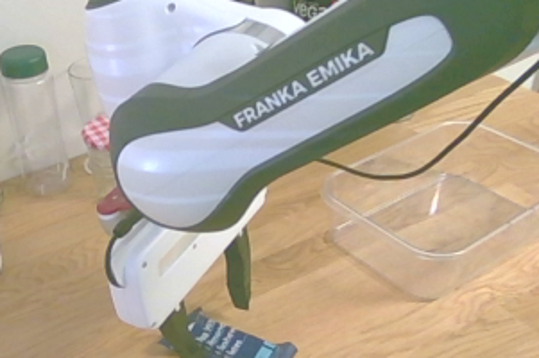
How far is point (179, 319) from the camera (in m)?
0.611
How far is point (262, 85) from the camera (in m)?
0.352
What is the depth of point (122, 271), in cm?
54.6
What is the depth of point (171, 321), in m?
0.615
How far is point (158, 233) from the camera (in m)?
0.554
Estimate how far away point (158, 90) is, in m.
0.406
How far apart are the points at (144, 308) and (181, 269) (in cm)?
5.2
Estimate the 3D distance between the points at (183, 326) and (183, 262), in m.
0.066
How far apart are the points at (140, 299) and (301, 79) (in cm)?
26.0
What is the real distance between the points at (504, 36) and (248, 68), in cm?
11.7
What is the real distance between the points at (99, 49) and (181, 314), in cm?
23.8
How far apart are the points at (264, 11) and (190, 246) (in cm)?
20.3
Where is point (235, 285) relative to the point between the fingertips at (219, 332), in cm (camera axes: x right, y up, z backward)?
1.7, 4.5, -0.8
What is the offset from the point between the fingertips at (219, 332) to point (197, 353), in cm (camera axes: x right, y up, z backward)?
-2.3, -1.3, 4.6
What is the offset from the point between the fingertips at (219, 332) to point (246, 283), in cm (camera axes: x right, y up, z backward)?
2.6, 4.7, -0.1
